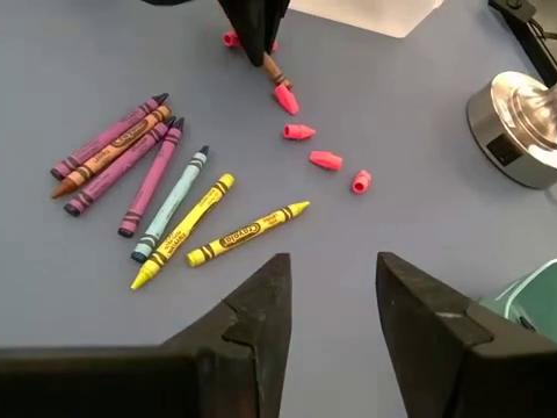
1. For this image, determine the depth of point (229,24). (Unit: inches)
12.8 in
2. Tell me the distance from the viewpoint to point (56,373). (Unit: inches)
1.4 in
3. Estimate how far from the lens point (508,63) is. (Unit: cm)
47.0 cm
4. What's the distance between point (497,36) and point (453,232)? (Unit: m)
0.346 m
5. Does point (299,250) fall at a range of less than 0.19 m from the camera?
No
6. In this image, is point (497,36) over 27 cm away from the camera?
Yes
